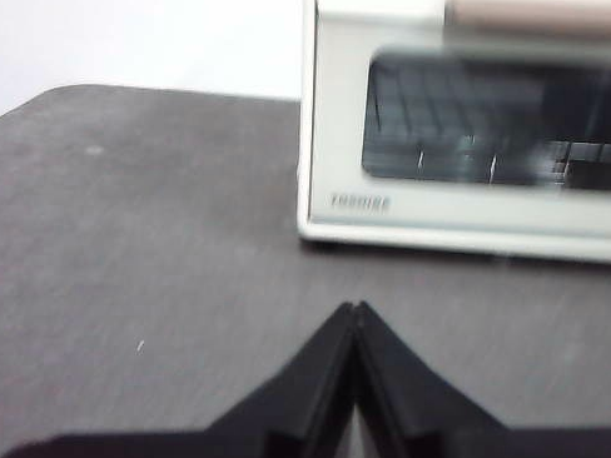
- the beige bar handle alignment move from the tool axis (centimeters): right: 13.6, up: 5.7
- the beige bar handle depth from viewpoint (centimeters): 30.9
